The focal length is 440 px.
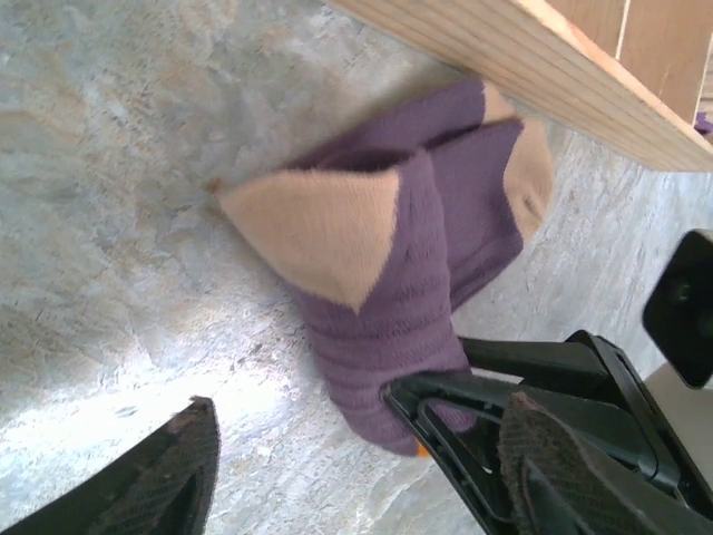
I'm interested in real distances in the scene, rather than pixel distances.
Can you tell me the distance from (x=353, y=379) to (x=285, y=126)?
3.31 inches

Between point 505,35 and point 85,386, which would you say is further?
point 505,35

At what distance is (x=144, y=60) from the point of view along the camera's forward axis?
10.8 cm

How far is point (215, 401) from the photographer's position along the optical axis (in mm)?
138

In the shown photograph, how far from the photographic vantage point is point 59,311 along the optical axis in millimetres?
107

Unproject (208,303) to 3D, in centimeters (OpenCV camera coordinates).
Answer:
(-4.4, 1.0, 13.1)

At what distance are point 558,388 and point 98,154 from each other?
169mm

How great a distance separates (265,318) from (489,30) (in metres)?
0.117

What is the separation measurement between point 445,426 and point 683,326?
3.48 inches

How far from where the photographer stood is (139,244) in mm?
116

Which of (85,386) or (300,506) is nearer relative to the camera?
(85,386)

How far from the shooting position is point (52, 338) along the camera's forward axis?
0.107 m

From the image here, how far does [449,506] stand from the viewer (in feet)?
0.788

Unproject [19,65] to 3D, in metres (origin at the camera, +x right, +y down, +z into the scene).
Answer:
(-0.073, -0.044, 0.094)

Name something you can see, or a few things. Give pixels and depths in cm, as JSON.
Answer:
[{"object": "tabletop", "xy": [100, 167], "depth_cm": 10.7}, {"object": "wooden tray", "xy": [501, 50], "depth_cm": 15.2}]

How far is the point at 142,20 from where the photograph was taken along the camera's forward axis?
0.349 ft

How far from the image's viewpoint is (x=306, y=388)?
161 millimetres

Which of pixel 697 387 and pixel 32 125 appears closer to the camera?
pixel 32 125
